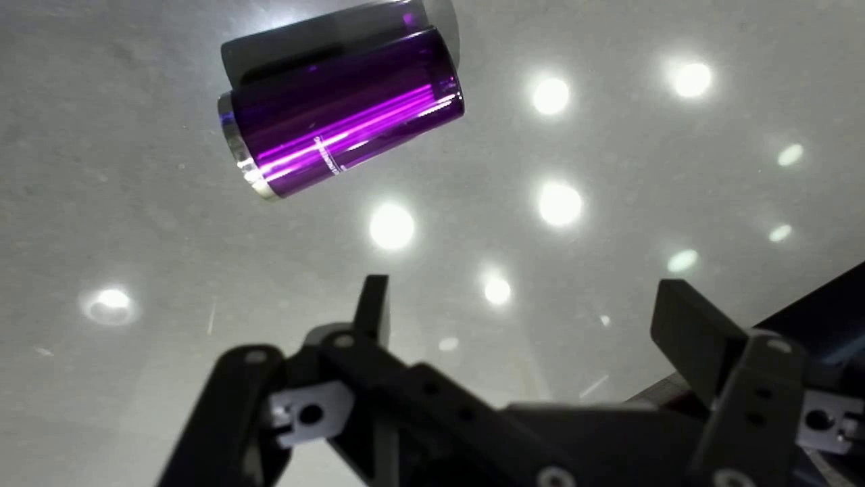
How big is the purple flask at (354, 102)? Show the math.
Actual size ≈ 15.6 cm
Opposite edges: (234, 154), (451, 61)
Size in the image = √((451 − 234)² + (154 − 61)²) = 236 px
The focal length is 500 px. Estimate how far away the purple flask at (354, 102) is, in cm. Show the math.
Depth = focal length × actual size / size in the image = 500 × 15.6 / 236 = 33.1 cm
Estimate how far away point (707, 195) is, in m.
0.562
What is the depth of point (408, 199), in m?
0.482
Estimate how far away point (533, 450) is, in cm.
7.4
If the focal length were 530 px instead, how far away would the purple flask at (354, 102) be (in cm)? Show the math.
Depth = focal length × actual size / size in the image = 530 × 15.6 / 236 = 35.0 cm
